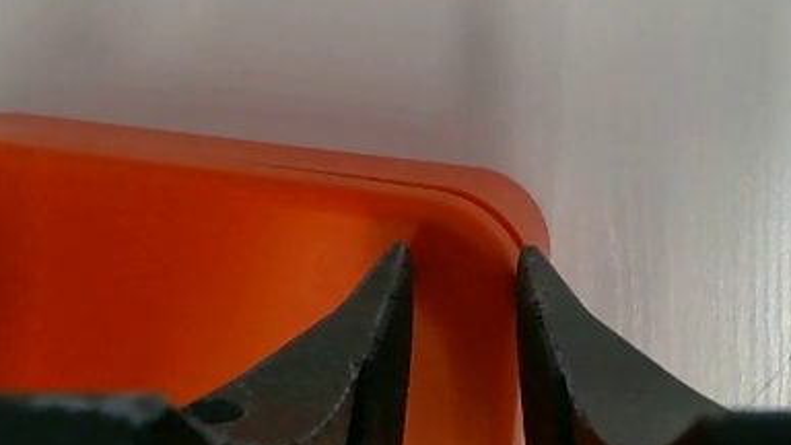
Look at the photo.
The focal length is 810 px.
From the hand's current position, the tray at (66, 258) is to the left.
